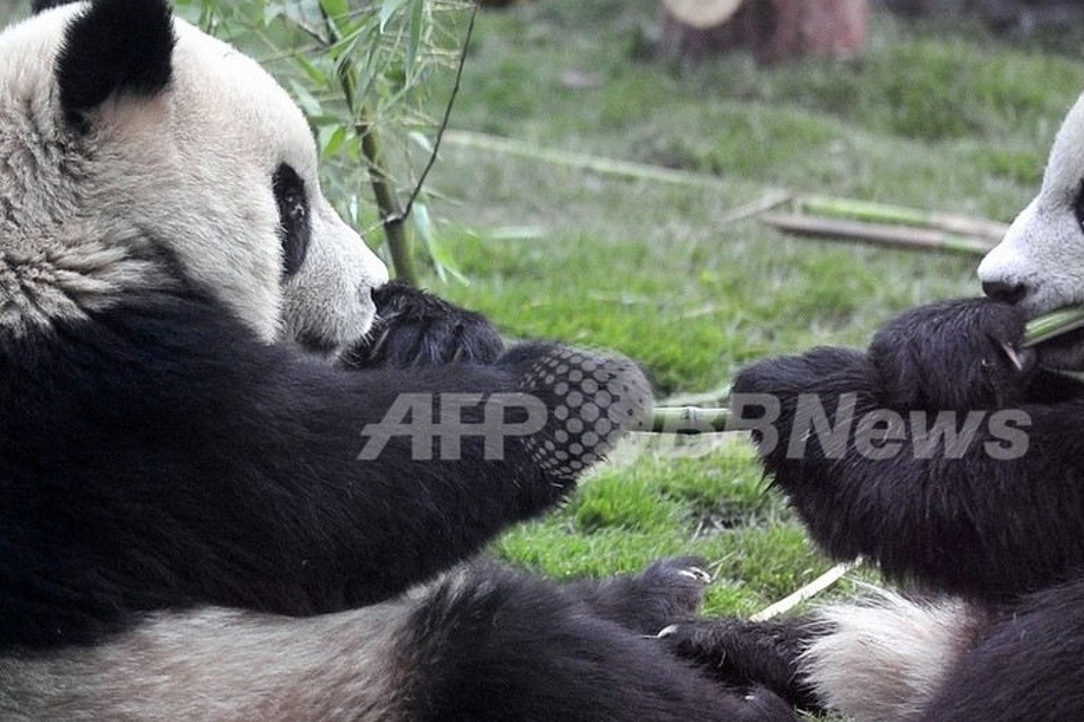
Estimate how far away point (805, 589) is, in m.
4.742
